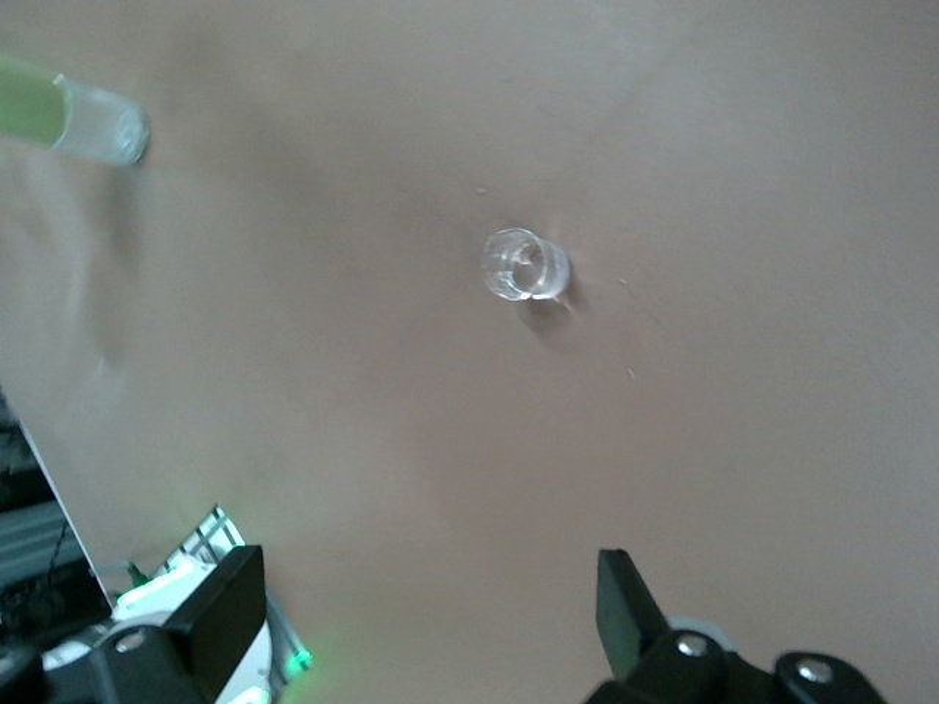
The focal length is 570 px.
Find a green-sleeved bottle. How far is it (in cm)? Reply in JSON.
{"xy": [81, 121], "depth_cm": 58.3}
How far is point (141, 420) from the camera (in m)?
0.679
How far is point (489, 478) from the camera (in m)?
0.470
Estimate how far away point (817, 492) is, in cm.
36.3
